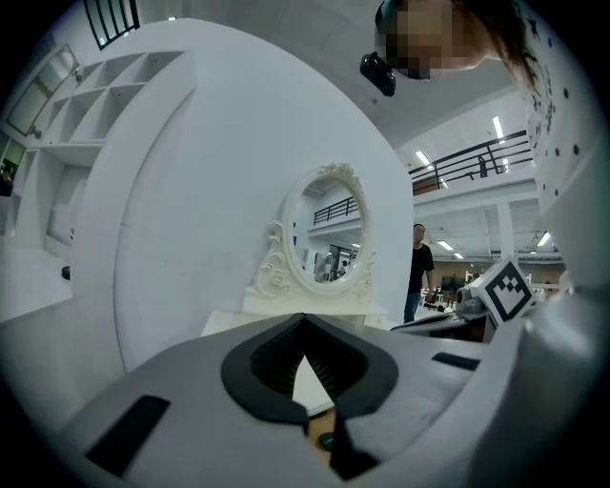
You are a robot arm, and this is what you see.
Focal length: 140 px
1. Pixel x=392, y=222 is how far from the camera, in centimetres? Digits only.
97.6
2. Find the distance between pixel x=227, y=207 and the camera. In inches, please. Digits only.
22.0
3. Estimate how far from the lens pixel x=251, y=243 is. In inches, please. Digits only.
23.5
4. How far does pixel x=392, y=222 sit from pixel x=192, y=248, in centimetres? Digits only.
122.6
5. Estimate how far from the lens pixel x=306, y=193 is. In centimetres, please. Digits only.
70.5
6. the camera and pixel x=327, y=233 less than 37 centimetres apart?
No
